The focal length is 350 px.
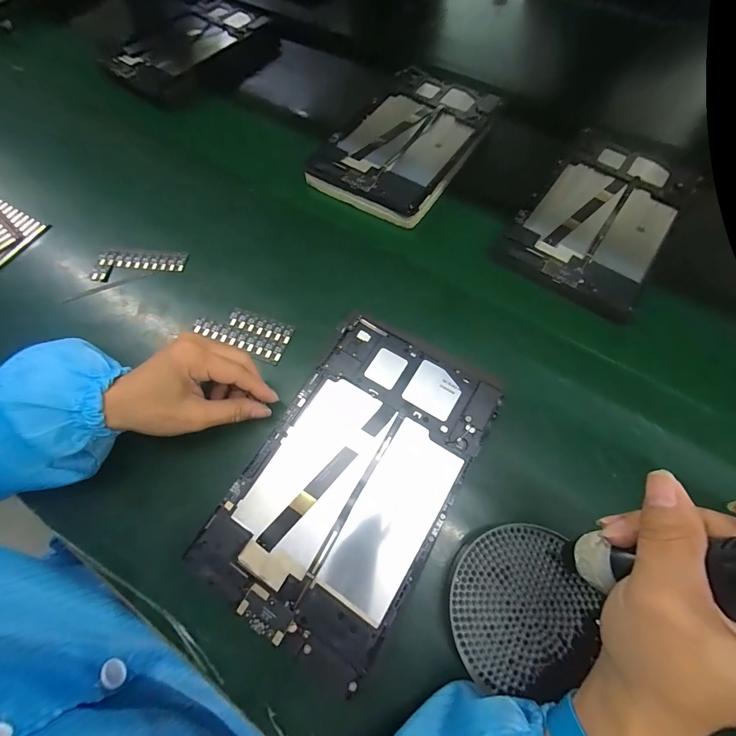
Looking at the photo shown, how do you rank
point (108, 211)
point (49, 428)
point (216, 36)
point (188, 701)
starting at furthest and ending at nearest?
point (108, 211), point (216, 36), point (188, 701), point (49, 428)

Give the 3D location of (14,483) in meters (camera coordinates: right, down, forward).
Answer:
(-0.263, 0.086, 0.258)

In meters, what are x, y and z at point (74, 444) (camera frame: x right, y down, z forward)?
(-0.209, 0.054, 0.247)

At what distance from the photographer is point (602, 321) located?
1.134ft

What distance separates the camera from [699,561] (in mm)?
145

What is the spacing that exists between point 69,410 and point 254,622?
0.637 feet

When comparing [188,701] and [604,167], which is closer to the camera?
[188,701]

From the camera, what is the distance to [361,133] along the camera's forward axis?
1.462 feet

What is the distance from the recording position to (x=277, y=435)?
0.930 ft

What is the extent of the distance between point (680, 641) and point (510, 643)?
0.436 ft

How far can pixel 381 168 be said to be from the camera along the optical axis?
0.40 metres

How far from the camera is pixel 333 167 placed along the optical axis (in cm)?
41.0

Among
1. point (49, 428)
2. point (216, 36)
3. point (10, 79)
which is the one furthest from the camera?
point (10, 79)

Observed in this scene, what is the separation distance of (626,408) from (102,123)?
101.4cm

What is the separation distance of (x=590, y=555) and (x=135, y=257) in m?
0.48

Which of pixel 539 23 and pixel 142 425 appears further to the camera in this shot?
pixel 539 23

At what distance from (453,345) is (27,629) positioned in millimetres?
365

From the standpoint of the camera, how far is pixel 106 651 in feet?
0.84

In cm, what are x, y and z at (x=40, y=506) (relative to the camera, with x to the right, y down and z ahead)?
(-27.3, 11.6, 28.9)

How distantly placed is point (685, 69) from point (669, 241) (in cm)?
92.0

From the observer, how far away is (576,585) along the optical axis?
0.26 meters

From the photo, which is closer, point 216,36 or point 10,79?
point 216,36

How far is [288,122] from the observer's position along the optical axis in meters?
0.60
